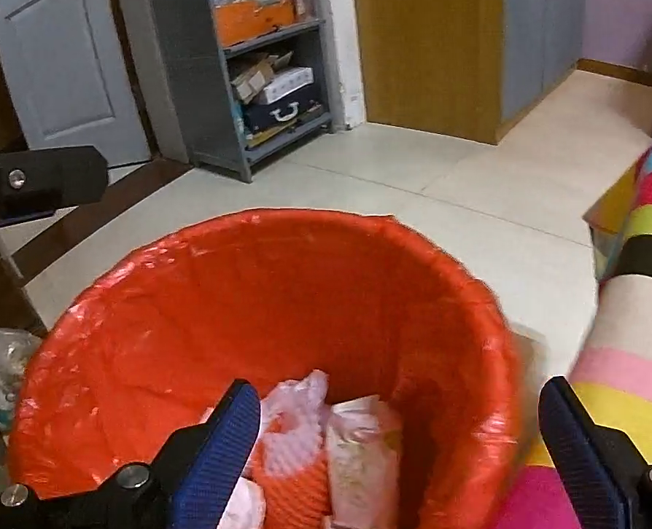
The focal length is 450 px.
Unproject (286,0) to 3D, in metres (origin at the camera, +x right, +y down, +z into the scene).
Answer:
(-0.144, -0.779, 1.174)

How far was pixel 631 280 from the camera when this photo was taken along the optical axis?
203mm

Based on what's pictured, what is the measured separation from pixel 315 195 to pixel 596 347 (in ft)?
3.436

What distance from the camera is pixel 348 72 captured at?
1.415 metres

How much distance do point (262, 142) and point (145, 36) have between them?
0.563 meters

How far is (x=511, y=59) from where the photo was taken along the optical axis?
115.3cm

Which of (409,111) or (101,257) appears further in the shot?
(409,111)

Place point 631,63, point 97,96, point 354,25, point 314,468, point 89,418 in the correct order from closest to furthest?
point 89,418 → point 314,468 → point 354,25 → point 97,96 → point 631,63

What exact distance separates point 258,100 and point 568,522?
133.7 centimetres

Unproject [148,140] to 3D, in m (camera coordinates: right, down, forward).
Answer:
(-0.698, -0.469, 1.605)

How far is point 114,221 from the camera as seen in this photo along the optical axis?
4.296ft

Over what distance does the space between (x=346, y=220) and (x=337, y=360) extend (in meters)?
0.122

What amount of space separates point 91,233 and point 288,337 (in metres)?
1.188

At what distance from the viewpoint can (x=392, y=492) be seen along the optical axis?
26.4cm

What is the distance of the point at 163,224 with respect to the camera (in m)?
1.227

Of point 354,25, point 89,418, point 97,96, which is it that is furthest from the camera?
point 97,96

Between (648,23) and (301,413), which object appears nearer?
(301,413)

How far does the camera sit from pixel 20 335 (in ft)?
2.473

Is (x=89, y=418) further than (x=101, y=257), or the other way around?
(x=101, y=257)

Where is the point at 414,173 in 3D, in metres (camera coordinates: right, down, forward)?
(0.240, -0.253, 1.207)

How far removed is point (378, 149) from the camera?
135.6 centimetres

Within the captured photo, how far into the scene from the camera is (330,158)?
4.461ft

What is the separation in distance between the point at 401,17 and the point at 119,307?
1.284 metres
